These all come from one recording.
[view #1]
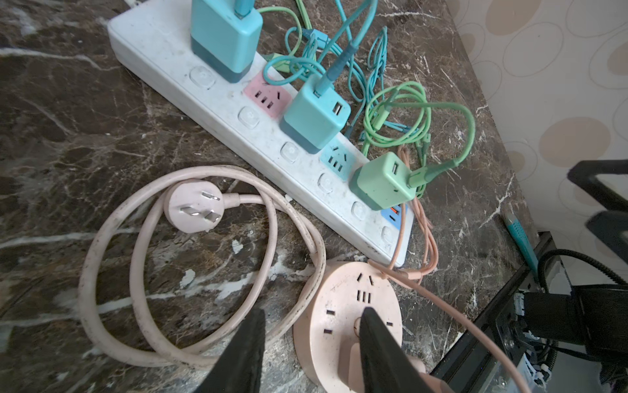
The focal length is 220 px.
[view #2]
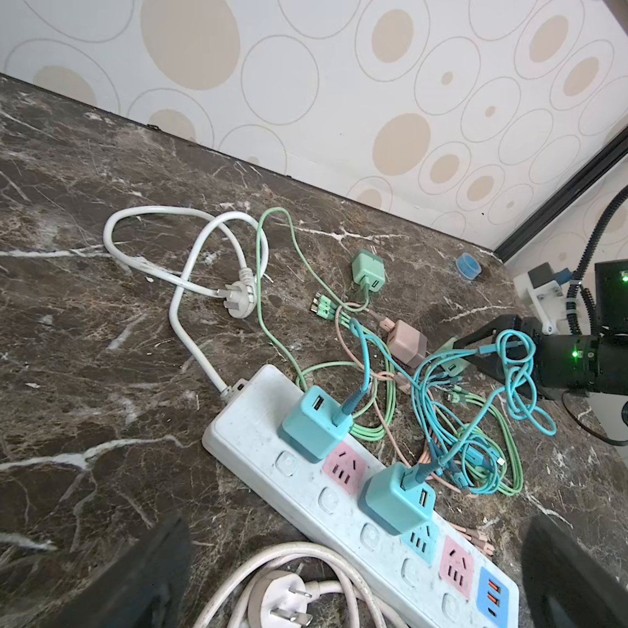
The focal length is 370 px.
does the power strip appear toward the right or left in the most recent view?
right

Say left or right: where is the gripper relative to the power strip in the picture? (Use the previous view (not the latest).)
right

